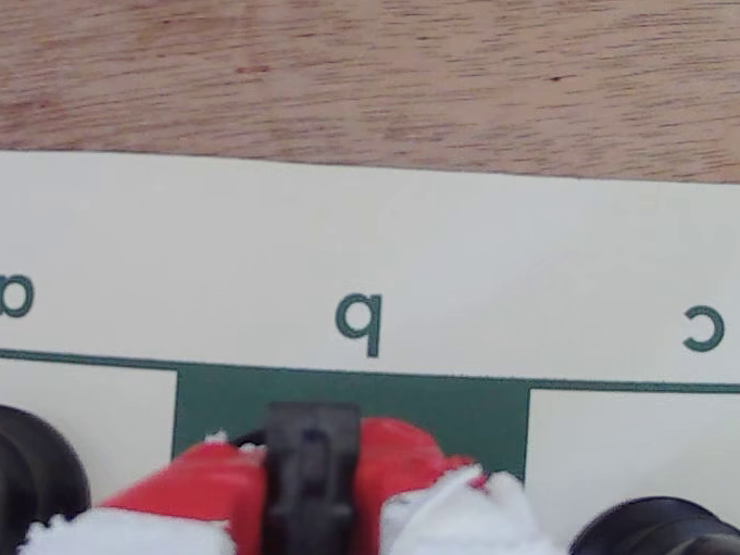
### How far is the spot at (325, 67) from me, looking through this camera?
It's about 14.8 centimeters away.

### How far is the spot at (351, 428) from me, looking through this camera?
It's about 12.0 centimeters away.

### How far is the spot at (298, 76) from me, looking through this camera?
It's about 14.8 centimeters away.

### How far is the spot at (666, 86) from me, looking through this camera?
It's about 14.6 centimeters away.

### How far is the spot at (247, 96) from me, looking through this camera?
It's about 14.8 centimeters away.

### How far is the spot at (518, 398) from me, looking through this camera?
It's about 14.0 centimeters away.

